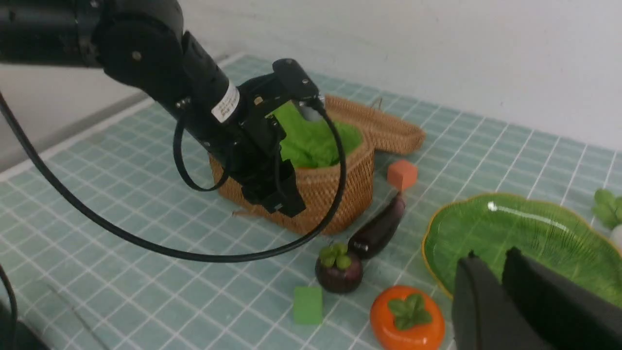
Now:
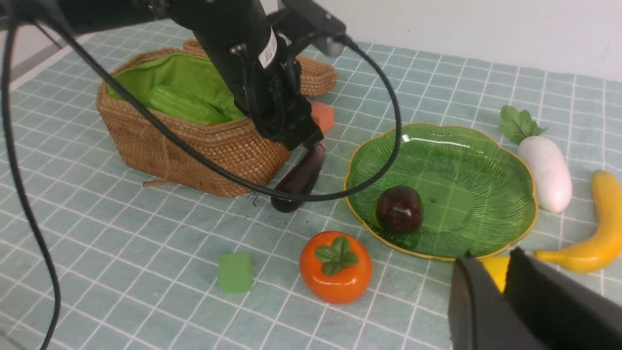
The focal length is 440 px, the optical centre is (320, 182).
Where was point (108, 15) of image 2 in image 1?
moved
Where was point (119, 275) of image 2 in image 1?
[197, 293]
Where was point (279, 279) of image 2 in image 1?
[347, 323]
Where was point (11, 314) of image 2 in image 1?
[98, 312]
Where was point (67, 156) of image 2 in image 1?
[167, 178]
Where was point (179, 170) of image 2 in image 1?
hidden
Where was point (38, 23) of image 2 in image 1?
moved
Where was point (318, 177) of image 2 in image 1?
[395, 231]
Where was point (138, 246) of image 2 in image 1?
[218, 269]
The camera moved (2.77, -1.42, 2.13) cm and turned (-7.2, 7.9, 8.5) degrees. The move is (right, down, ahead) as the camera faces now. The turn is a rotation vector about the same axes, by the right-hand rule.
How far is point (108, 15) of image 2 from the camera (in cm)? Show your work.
Match in image 1: it moved, so can't triangulate
Depth ≈ 28.3 cm
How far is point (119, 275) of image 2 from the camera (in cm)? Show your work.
Match in image 1: (197, 293)
Lens distortion: small
With the camera's turn undone = (197, 293) rotated by (7.2, -7.9, -8.5) degrees = (147, 261)
Parallax in x = 147 - 119 = 28 px
Pixels from centre = 147 - 320 = -173 px
Depth = (focal length * move right - pixels from centre * move ahead) / parallax = (440 * 2.77 - (-173) * 2.13) / 28 = (1218.8 - (-368.49)) / 28 = 1587.29 / 28 = 56.7 cm
